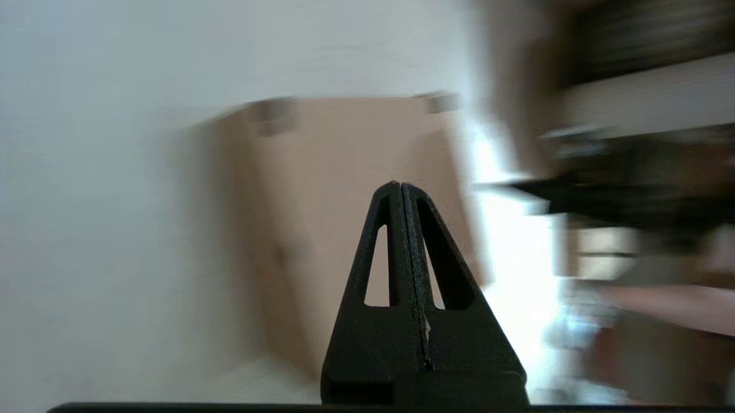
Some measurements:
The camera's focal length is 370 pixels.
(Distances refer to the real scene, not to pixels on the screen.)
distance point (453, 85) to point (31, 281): 0.615 metres.
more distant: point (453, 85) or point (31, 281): Point (453, 85).
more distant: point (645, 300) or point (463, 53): Point (645, 300).
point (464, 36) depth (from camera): 0.713 metres.
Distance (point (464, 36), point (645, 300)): 0.724 metres.
